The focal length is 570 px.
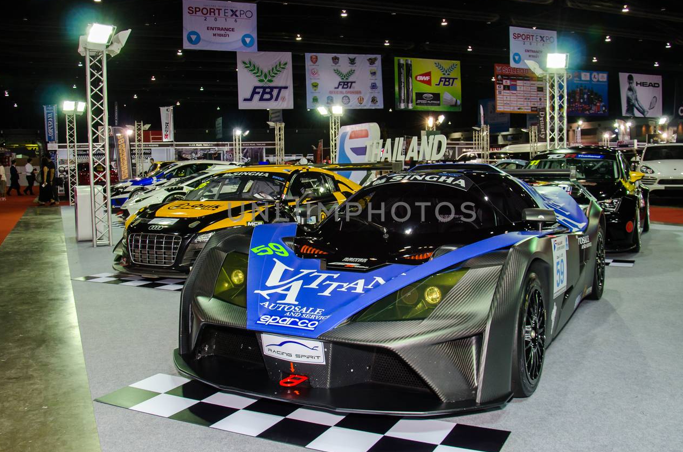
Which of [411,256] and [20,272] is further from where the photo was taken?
[20,272]

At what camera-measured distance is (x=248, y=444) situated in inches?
99.7

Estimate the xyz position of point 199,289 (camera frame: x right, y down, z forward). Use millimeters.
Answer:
(-758, 339, 3076)

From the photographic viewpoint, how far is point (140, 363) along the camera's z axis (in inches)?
144

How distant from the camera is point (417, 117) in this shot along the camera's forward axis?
40.3 meters

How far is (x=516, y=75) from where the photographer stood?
1890 centimetres

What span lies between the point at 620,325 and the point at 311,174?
4096 mm

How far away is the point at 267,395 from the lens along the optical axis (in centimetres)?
244

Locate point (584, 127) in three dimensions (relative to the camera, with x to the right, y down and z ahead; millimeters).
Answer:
(15751, -6393, 36532)

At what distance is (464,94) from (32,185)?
24325 mm

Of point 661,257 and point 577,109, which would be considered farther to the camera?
point 577,109

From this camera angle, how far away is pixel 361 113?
37.7 m

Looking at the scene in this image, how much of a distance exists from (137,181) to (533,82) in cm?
1331

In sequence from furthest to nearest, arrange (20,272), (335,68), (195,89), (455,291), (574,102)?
(195,89)
(574,102)
(335,68)
(20,272)
(455,291)

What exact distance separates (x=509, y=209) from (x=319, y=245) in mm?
1412

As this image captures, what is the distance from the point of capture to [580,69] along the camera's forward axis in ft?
86.6

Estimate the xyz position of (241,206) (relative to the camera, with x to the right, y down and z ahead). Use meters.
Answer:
(-1.12, -0.22, 6.40)

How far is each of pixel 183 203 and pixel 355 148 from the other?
8.56 meters

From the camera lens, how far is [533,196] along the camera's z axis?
415 centimetres

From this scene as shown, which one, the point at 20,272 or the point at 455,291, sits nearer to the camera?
the point at 455,291

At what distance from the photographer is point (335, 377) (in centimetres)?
251

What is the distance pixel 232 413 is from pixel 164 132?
1079 inches

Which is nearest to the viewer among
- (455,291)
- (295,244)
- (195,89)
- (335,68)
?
(455,291)
